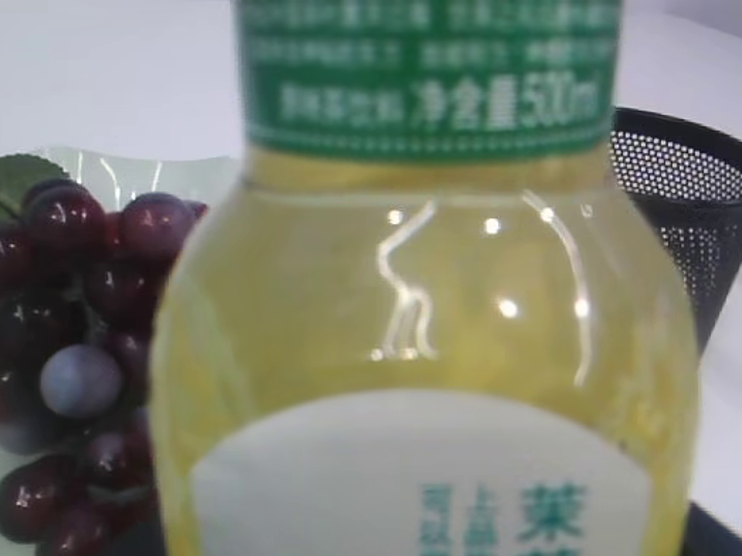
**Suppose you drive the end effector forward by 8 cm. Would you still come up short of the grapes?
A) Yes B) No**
B

